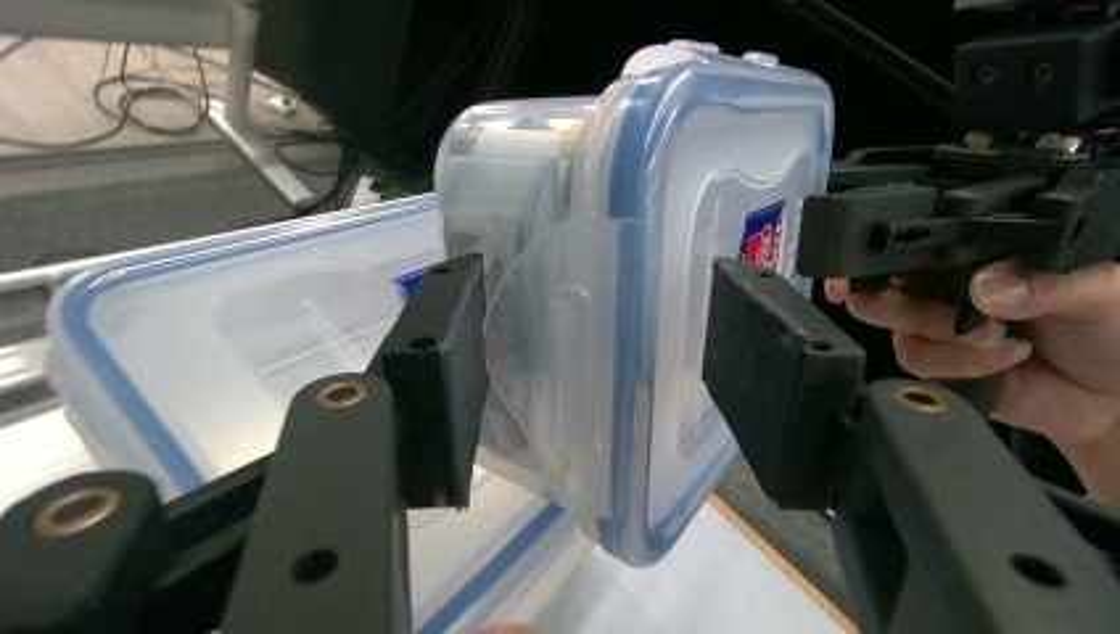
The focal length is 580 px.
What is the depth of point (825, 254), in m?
0.164
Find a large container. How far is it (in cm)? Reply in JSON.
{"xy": [624, 183], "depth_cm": 9.8}
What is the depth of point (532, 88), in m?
1.403
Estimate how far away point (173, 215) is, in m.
1.461
